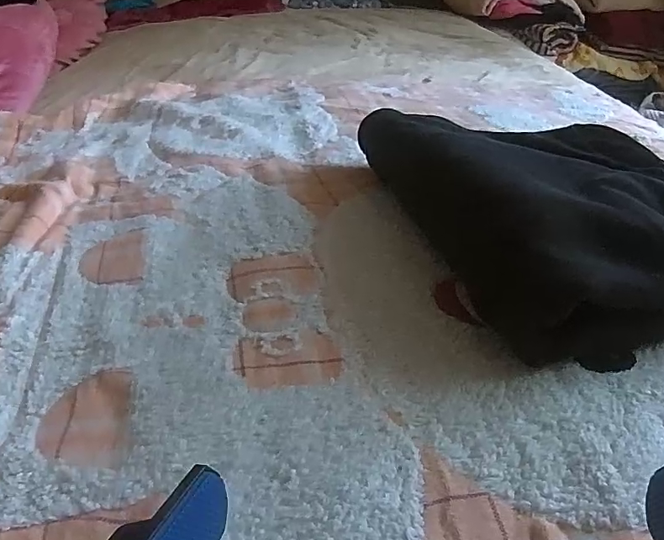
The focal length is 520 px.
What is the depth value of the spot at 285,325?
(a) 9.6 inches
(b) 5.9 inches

a

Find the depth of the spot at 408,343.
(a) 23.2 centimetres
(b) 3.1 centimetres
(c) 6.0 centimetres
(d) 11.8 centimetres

a

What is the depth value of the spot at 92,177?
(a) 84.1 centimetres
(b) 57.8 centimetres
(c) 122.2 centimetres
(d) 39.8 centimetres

d

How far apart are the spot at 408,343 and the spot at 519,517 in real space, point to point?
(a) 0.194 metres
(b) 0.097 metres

b

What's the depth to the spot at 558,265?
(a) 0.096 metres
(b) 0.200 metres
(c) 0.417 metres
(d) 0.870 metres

b

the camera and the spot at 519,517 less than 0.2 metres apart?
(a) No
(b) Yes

b

